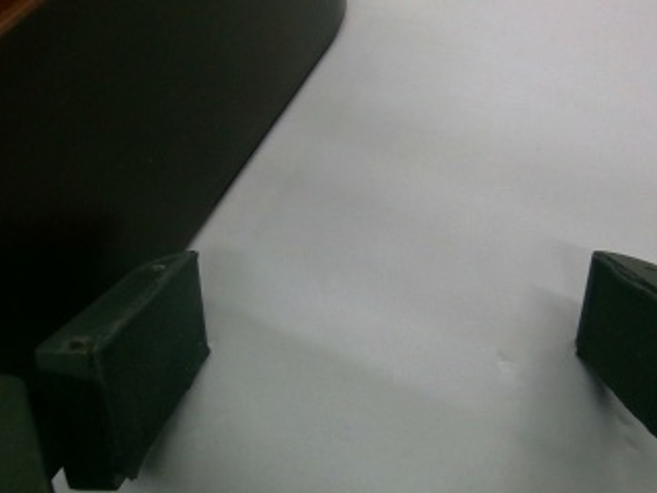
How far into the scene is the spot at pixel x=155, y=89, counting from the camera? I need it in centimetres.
11.4 cm
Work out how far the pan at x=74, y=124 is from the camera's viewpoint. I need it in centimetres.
9.9 cm
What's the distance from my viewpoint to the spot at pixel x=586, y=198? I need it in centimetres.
14.1 cm
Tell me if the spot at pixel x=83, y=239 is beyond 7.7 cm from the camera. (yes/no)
Yes
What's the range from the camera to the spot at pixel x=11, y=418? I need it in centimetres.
5.6 cm
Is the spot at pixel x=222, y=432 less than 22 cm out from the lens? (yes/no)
Yes
